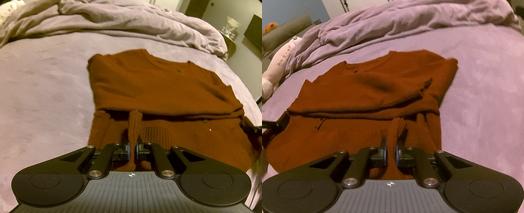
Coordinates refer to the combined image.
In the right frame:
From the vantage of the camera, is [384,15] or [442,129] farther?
[384,15]

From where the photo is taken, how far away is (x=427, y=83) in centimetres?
21.1

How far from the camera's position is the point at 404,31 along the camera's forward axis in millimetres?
506

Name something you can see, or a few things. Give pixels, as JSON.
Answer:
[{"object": "plush toy", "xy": [270, 77]}]

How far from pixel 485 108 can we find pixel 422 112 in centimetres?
9.9

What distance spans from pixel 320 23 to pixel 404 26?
221.6cm

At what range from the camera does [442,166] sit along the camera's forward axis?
0.238 feet

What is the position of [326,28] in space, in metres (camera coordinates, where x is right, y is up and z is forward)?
(-0.452, 0.537, 0.738)

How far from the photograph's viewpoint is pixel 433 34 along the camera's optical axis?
43.1 centimetres

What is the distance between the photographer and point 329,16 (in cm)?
204.9

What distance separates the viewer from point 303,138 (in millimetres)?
207

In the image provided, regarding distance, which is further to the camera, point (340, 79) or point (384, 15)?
point (384, 15)

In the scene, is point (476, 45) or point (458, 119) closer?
point (458, 119)

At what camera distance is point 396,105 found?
21.5 centimetres

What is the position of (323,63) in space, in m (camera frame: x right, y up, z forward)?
(-0.365, 0.230, 0.621)

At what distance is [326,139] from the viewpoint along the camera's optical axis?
0.185 meters

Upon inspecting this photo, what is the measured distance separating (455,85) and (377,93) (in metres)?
0.145

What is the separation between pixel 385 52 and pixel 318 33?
0.626 m
